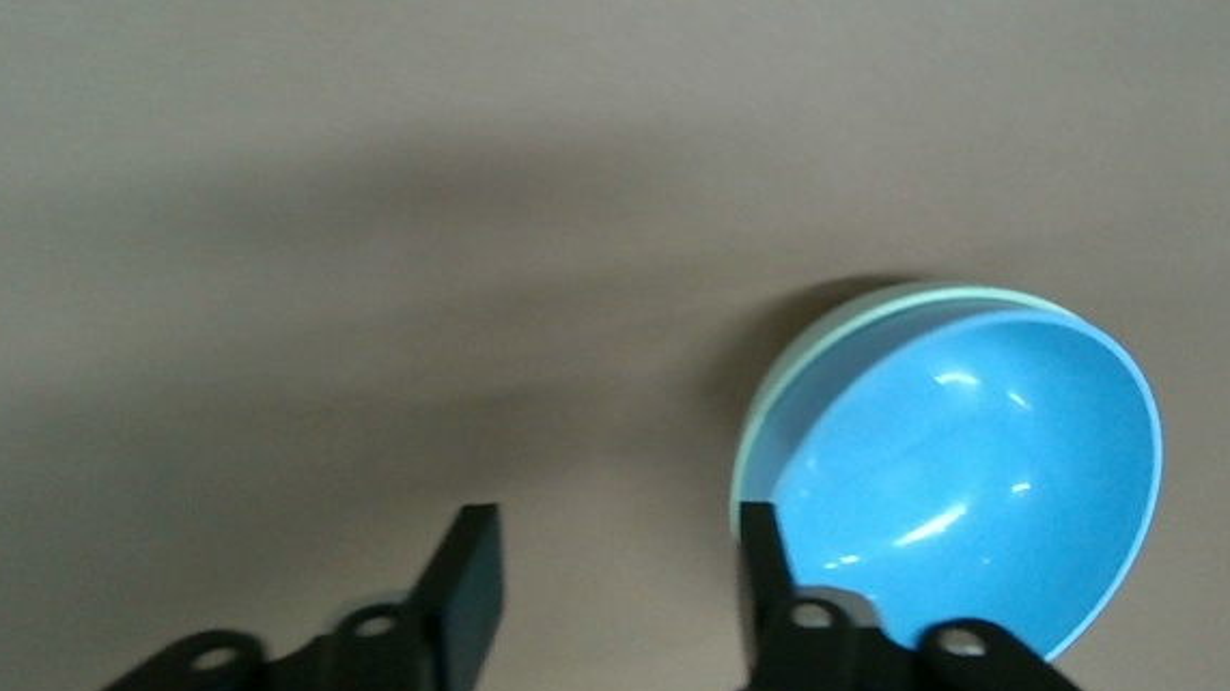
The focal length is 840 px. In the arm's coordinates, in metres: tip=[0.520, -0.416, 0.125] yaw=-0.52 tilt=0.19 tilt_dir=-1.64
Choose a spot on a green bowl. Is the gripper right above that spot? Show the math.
Green bowl: pixel (780, 392)
Going straight down, the gripper lands at: (609, 315)
Error right in the image: about 0.050 m
Error up in the image: about -0.008 m
Image right, in the arm's axes = (cos(yaw), sin(yaw)) = (cos(-0.52), sin(-0.52)) = (0.868, -0.497)
Image up, in the arm's axes = (-sin(yaw), cos(yaw)) = (0.497, 0.868)
Move = error right * image right + error up * image up = 0.050 * (0.868, -0.497) + (-0.008) * (0.497, 0.868) = (0.039, -0.032) m
New position = tip + move = (0.520, -0.416) + (0.039, -0.032) = (0.559, -0.448) m
Length of the move = sqrt(0.039^2 + (-0.032)^2) = 0.050 m
Lined up (within 0.02 m)? 0.050 >= 0.02, so no
